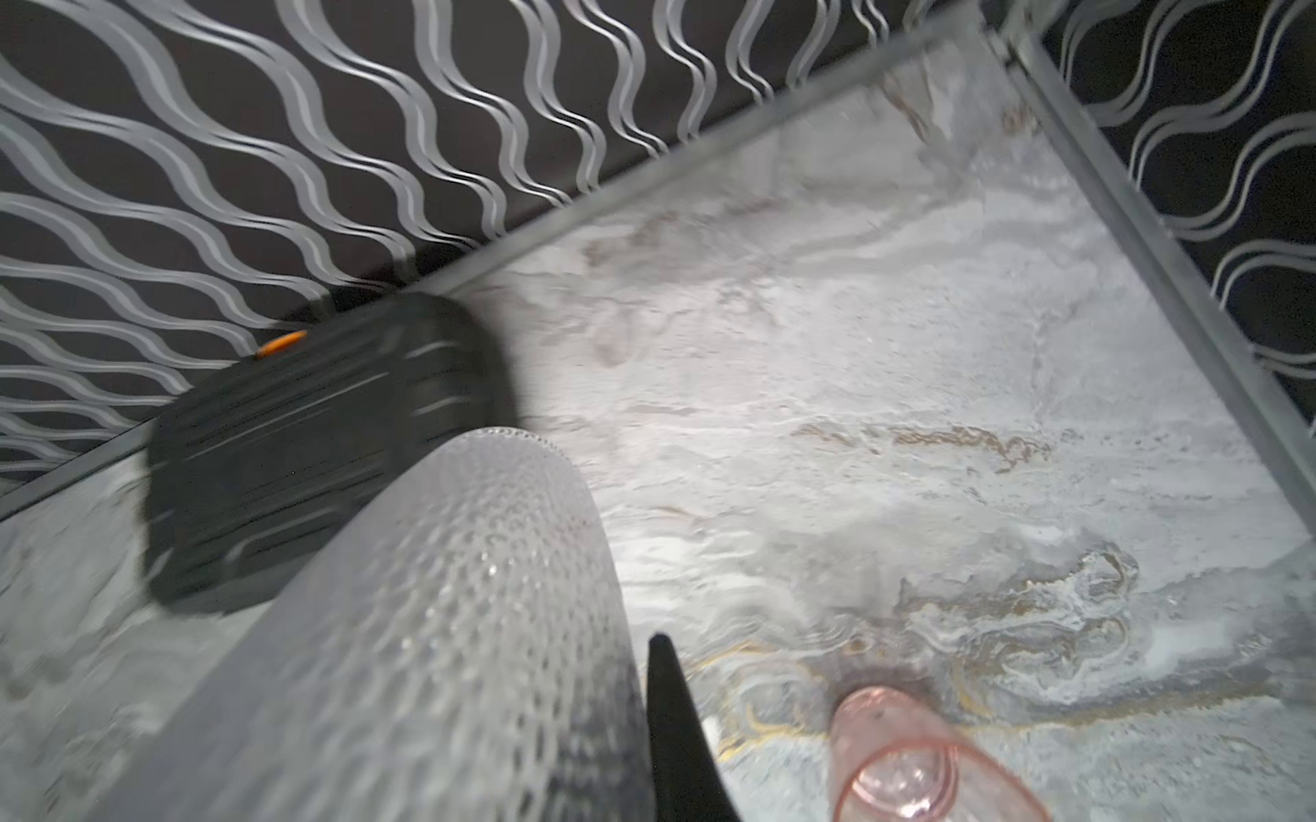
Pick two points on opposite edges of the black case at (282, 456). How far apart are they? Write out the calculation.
True span ~ 25.3 cm
Edges: (144, 555), (474, 320)
Span in the image = sqrt((474 - 144)**2 + (555 - 320)**2) = 405 px
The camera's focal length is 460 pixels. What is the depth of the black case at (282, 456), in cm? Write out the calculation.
Depth = focal length * true span / span in the image = 460 * 25.3 / 405 = 28.7 cm
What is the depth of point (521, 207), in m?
0.356
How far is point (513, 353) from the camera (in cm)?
32.9
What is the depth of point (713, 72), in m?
0.309
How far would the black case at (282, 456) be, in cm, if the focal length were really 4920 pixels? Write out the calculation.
Depth = focal length * true span / span in the image = 4920 * 25.3 / 405 = 307.3 cm
